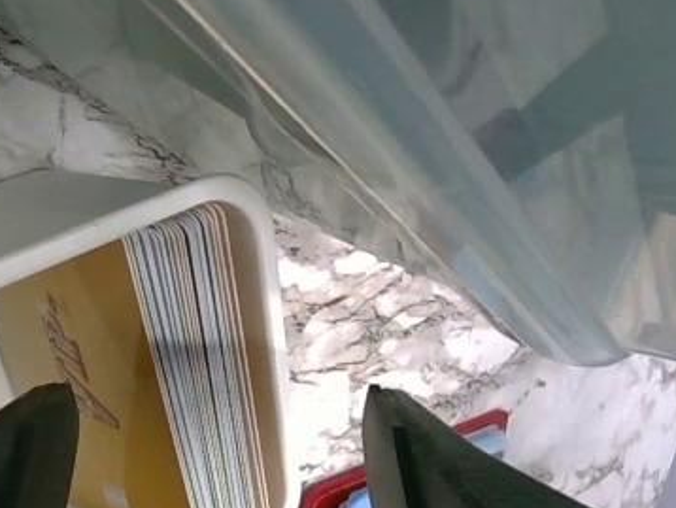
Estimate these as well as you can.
Input: Which is nearer to the camera, would you say: point [408, 274] or point [104, 121]? Answer in a sentence.
Output: It's point [104, 121].
Input: Which is nearer to the camera, would you say: point [272, 91] or point [465, 263]? Answer in a sentence.
Output: It's point [272, 91].
Input: Which is nearer to the camera, would you say: point [418, 316] or point [474, 212]? Answer in a sentence.
Output: It's point [474, 212].
Input: Depth reading at point [486, 359]? Give it in centimeters. Tell me briefly.
Output: About 37.9cm.
Input: how far between point [465, 263] and point [486, 359]
Give it in centimeters. Answer in a sentence.
Output: It comes to 27.9cm.
